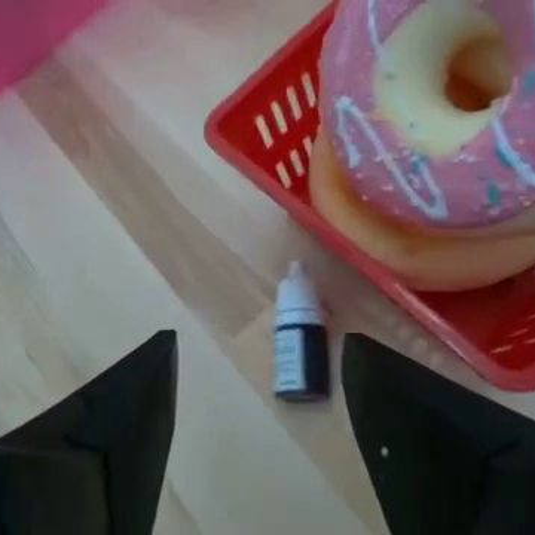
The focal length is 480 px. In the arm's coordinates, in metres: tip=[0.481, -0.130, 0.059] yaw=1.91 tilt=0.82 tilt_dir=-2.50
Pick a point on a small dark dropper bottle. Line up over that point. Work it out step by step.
Small dark dropper bottle: at (300, 352)
Going straight down, the gripper lands at: (298, 392)
Gap right in the image ≈ 0.001 m
Gap up in the image ≈ 0.013 m
Image right, in the arm's axes = (cos(yaw), sin(yaw)) = (cos(1.91), sin(1.91)) = (-0.333, 0.943)
Image up, in the arm's axes = (-sin(yaw), cos(yaw)) = (-0.943, -0.333)
Move = gap right * image right + gap up * image up = 0.001 * (-0.333, 0.943) + 0.013 * (-0.943, -0.333) = (-0.013, -0.003) m
Goal = tip + move = (0.481, -0.130) + (-0.013, -0.003) = (0.468, -0.133) m
Length of the move = sqrt((-0.013)^2 + (-0.003)^2) = 0.013 m
Already lined up (within 0.02 m)? 0.013 < 0.02, so yes
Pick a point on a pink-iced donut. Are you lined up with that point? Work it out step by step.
Pink-iced donut: at (477, 127)
Going straight down, the gripper lands at: (298, 392)
Gap right in the image ≈ 0.054 m
Gap up in the image ≈ 0.050 m
Image right, in the arm's axes = (cos(yaw), sin(yaw)) = (cos(1.91), sin(1.91)) = (-0.333, 0.943)
Image up, in the arm's axes = (-sin(yaw), cos(yaw)) = (-0.943, -0.333)
Move = gap right * image right + gap up * image up = 0.054 * (-0.333, 0.943) + 0.050 * (-0.943, -0.333) = (-0.065, 0.034) m
Goal = tip + move = (0.481, -0.130) + (-0.065, 0.034) = (0.416, -0.096) m
Length of the move = sqrt((-0.065)^2 + 0.034^2) = 0.073 m
Lined up (within 0.02 m)? 0.073 >= 0.02, so no
